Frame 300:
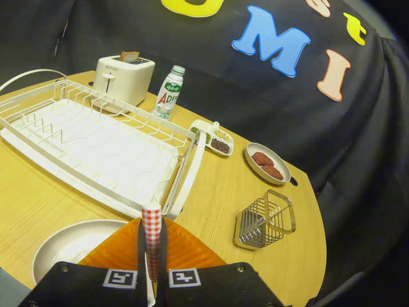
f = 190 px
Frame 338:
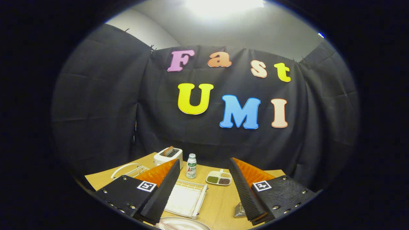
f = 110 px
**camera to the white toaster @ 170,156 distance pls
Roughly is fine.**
It's 52 centimetres away.

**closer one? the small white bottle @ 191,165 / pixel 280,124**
The small white bottle @ 191,165 is nearer.

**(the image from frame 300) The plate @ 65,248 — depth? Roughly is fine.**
Its depth is about 15 centimetres.

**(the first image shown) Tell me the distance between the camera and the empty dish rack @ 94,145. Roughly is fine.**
Around 32 centimetres.

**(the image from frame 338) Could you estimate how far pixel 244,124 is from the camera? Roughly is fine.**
It's about 82 centimetres away.

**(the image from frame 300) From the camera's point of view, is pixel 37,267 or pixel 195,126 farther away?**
It's pixel 195,126.

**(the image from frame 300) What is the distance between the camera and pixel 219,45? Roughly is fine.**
69 centimetres.

